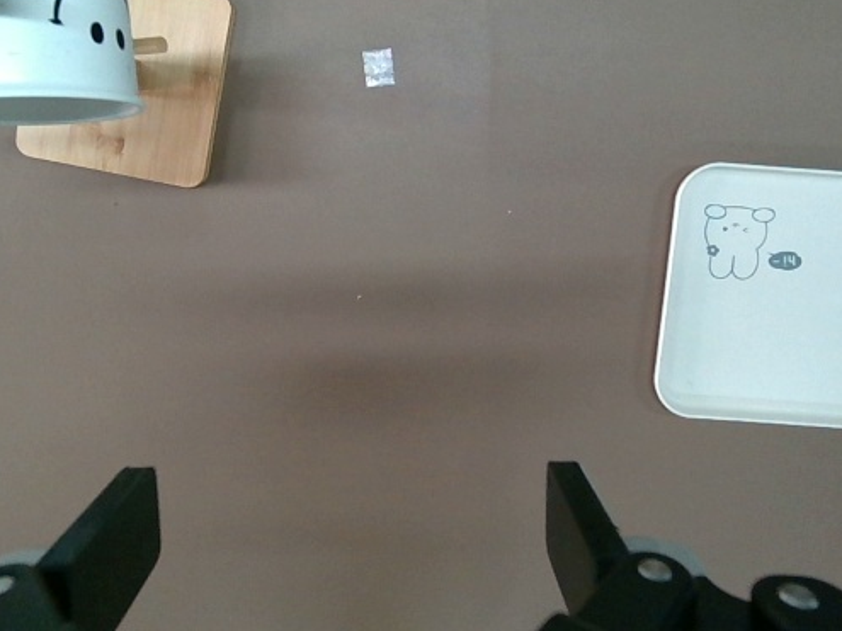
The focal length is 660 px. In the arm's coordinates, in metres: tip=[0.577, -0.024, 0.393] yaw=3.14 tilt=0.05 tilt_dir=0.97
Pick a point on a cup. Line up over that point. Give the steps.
Cup: pixel (21, 39)
Going straight down, the gripper lands at: (400, 241)
Offset right in the picture ≈ -0.145 m
Offset up in the picture ≈ 0.128 m
Picture right, in the arm's axes = (cos(yaw), sin(yaw)) = (cos(3.14), sin(3.14)) = (-1.000, 0.002)
Picture up, in the arm's axes = (-sin(yaw), cos(yaw)) = (-0.002, -1.000)
Move = offset right * picture right + offset up * picture up = -0.145 * (-1.000, 0.002) + 0.128 * (-0.002, -1.000) = (0.145, -0.128) m
Goal = tip + move = (0.577, -0.024) + (0.145, -0.128) = (0.722, -0.152) m
Distance to move = sqrt(0.145^2 + (-0.128)^2) = 0.193 m
Already lined up (within 0.02 m)? 0.193 >= 0.02, so no
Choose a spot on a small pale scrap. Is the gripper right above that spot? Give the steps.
Small pale scrap: pixel (376, 60)
Going straight down, the gripper lands at: (400, 241)
Offset right in the picture ≈ -0.017 m
Offset up in the picture ≈ 0.152 m
Picture right, in the arm's axes = (cos(yaw), sin(yaw)) = (cos(3.14), sin(3.14)) = (-1.000, 0.002)
Picture up, in the arm's axes = (-sin(yaw), cos(yaw)) = (-0.002, -1.000)
Move = offset right * picture right + offset up * picture up = -0.017 * (-1.000, 0.002) + 0.152 * (-0.002, -1.000) = (0.017, -0.152) m
Goal = tip + move = (0.577, -0.024) + (0.017, -0.152) = (0.594, -0.176) m
Distance to move = sqrt(0.017^2 + (-0.152)^2) = 0.153 m
Lined up (within 0.02 m)? 0.153 >= 0.02, so no
